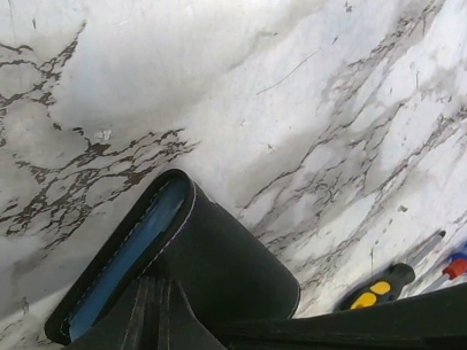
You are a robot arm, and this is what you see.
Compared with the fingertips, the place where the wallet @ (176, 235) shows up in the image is higher.
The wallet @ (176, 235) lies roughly 1.9cm from the fingertips.
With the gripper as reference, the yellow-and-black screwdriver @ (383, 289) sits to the right.
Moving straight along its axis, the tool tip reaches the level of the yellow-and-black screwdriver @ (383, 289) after 9.0cm.
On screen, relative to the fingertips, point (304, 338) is lower.
